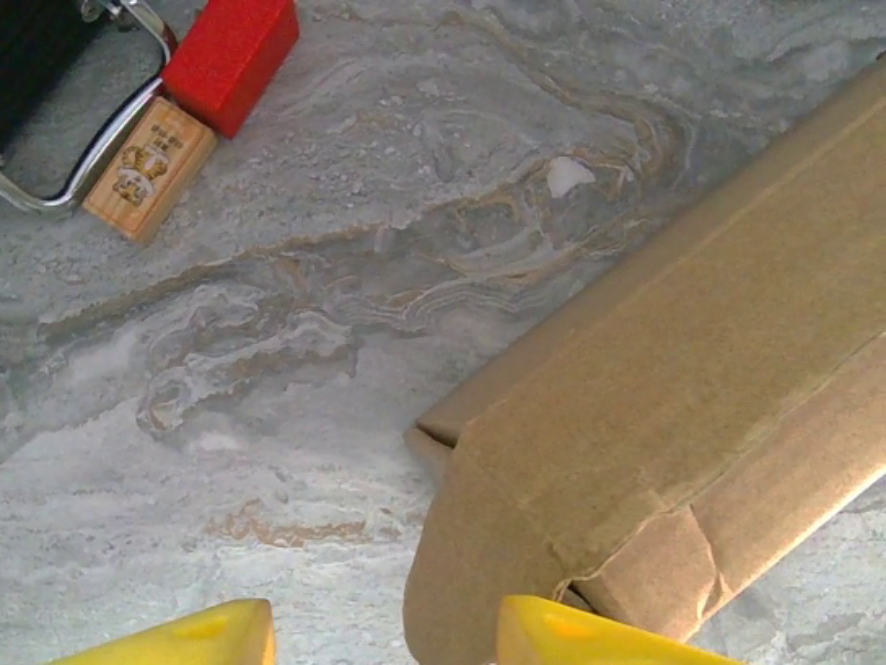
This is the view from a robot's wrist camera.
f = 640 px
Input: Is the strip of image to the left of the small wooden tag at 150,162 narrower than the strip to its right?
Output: Yes
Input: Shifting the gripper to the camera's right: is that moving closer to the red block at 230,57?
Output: No
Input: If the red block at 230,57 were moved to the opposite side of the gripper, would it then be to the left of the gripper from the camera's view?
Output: No
